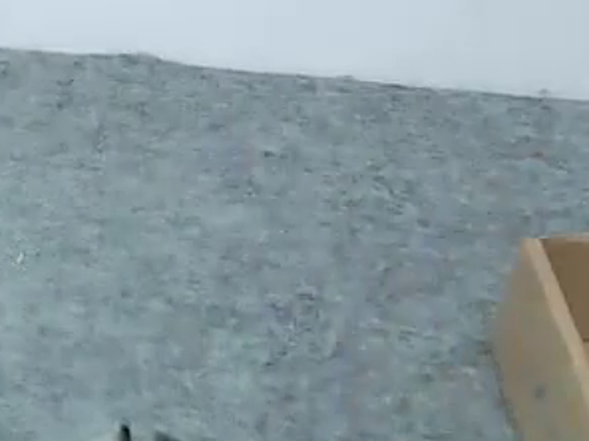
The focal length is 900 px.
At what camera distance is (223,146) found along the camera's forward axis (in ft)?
1.65

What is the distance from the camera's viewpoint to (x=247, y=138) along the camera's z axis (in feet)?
1.67

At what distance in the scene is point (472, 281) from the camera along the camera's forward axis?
44.6cm

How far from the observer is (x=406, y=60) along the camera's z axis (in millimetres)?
583

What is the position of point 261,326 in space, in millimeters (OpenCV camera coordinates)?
(-15, 50, 417)

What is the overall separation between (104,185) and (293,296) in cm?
12.1

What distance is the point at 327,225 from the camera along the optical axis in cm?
46.5

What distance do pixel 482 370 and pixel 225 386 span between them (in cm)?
11.8

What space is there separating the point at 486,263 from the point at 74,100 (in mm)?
248

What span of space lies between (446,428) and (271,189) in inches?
6.34

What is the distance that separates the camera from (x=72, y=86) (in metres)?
0.53

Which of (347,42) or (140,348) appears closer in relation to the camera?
(140,348)

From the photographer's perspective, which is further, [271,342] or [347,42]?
[347,42]

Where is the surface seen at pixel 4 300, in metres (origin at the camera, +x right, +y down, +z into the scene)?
(-0.136, 0.037, 0.411)

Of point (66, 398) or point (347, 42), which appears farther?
point (347, 42)

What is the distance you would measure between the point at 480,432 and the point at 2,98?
1.054 feet

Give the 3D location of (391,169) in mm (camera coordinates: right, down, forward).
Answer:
(52, -27, 499)

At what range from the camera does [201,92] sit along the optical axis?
534 millimetres

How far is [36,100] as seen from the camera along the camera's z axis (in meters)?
0.52

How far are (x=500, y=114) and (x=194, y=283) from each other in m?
0.22

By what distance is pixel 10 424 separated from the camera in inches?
14.41
